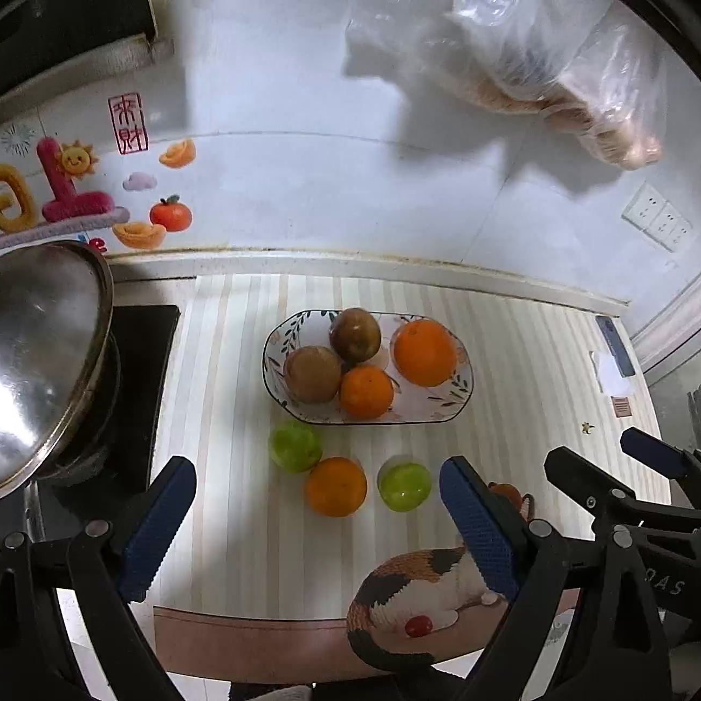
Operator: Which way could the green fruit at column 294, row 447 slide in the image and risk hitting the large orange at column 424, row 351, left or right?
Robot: right
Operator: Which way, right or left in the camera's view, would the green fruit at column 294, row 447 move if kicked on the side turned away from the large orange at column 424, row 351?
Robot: right
